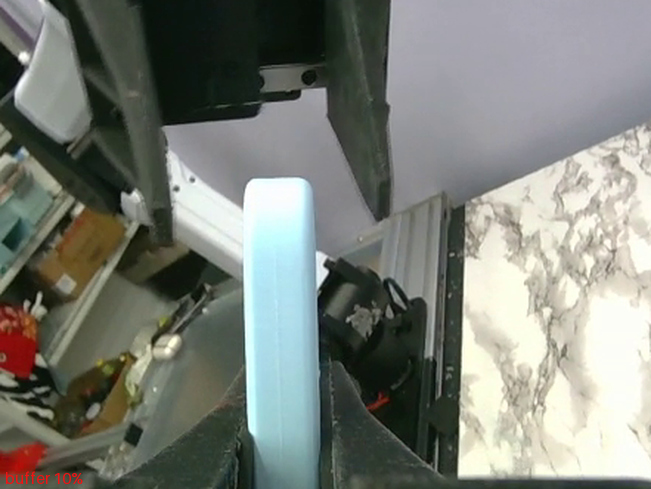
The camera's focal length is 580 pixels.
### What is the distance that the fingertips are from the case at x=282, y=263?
Approx. 6 cm.

